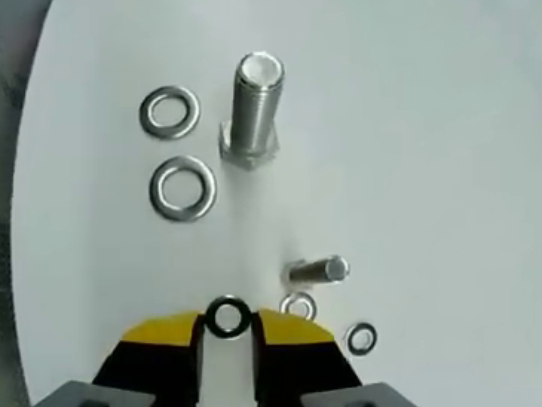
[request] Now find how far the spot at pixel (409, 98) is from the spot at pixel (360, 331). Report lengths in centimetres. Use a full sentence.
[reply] Taking depth into account, the spot at pixel (360, 331) and the spot at pixel (409, 98) are 15.9 cm apart.
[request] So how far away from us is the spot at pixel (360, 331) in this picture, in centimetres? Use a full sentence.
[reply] The spot at pixel (360, 331) appears at a camera distance of 16.1 cm.
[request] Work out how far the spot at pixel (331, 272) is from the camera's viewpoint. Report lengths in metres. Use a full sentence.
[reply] In camera coordinates, the spot at pixel (331, 272) has a depth of 0.103 m.
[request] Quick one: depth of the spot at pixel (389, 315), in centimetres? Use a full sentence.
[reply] Measured from the camera, the spot at pixel (389, 315) is 16.6 cm away.
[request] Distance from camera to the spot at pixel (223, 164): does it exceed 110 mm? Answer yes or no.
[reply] Yes
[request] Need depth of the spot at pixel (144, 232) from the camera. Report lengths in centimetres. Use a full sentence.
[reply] Relative to the camera, the spot at pixel (144, 232) sits at a depth of 15.7 cm.
